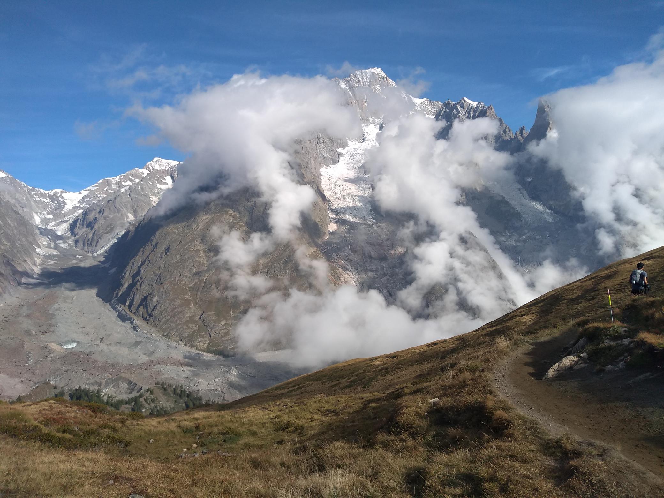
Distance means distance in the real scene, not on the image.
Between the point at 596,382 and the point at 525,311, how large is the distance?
2805 cm

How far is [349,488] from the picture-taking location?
1124 cm

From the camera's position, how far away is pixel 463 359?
27750mm

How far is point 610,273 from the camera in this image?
42688 millimetres

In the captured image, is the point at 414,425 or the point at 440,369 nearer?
the point at 414,425

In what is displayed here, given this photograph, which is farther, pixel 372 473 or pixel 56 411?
pixel 56 411

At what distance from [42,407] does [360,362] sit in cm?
4394

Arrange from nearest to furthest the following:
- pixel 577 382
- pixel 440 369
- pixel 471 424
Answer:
pixel 471 424 → pixel 577 382 → pixel 440 369

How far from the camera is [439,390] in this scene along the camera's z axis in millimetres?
20375

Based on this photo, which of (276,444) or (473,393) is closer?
(473,393)

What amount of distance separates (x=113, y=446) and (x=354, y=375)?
98.4 feet

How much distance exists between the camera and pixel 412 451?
47.1 ft

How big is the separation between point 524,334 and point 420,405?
17187mm

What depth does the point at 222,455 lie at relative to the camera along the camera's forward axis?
21.5 metres

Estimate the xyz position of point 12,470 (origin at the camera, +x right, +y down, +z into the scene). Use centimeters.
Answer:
(-1159, 803, 1353)

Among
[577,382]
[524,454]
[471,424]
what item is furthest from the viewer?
[577,382]

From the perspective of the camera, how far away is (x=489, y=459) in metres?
12.1

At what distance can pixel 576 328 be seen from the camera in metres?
28.0

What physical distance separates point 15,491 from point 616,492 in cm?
1801

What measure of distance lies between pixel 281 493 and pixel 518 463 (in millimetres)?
7373

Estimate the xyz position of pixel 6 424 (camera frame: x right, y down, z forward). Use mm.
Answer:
(-21148, 11367, 24172)

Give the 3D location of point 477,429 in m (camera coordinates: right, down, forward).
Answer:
(5.83, 7.24, 14.93)

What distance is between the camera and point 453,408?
671 inches
